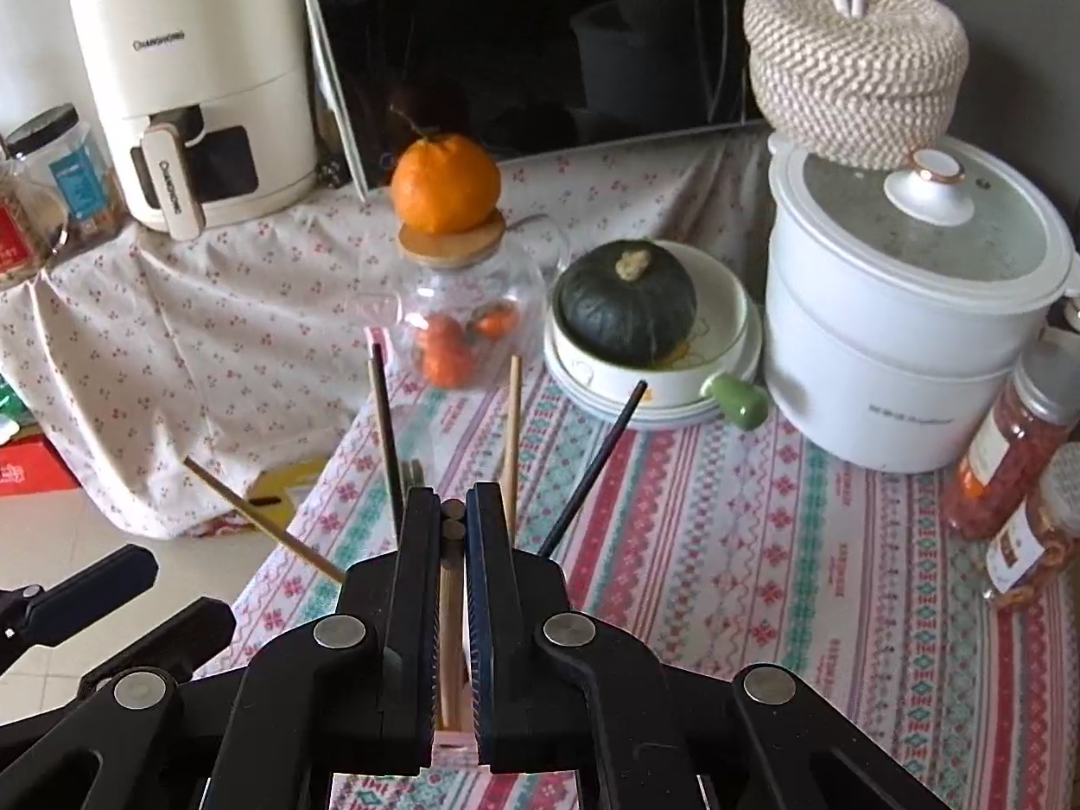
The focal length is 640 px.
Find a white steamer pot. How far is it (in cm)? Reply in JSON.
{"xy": [918, 281], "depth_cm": 29.0}
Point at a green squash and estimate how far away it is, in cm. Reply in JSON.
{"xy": [625, 300], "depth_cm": 44.3}
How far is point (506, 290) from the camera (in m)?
0.523
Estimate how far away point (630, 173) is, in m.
0.643
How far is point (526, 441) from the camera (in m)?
0.488
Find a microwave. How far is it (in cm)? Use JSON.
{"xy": [529, 11], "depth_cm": 49.5}
